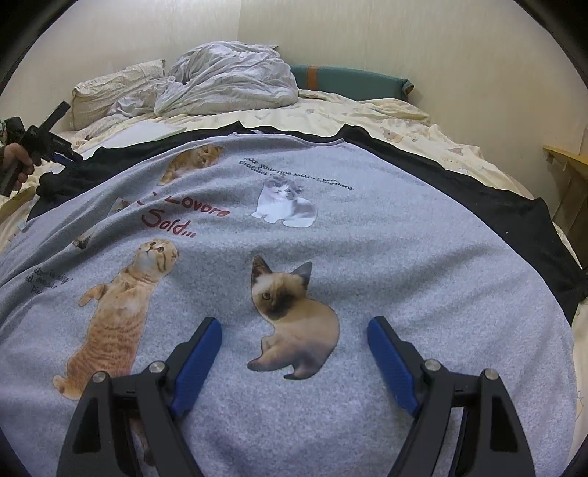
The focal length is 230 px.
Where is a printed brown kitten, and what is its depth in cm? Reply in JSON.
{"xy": [294, 323], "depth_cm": 10.9}
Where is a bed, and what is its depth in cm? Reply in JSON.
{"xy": [422, 121], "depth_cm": 68.7}
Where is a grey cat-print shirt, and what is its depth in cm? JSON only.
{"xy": [386, 257], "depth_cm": 13.5}
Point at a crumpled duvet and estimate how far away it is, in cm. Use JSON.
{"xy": [228, 80], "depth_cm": 61.4}
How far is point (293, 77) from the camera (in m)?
0.806
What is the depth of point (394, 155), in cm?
29.5
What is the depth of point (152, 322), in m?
0.097
